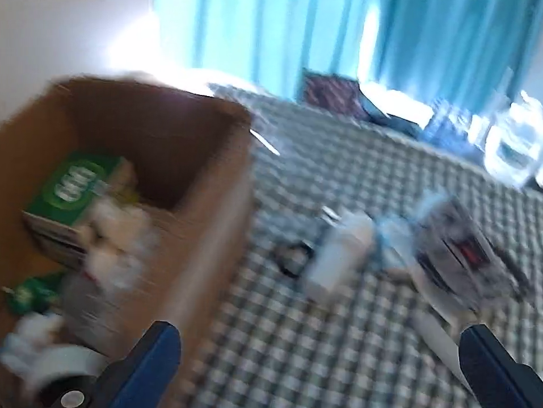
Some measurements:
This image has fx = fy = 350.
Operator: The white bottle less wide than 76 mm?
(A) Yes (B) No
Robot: (A) Yes
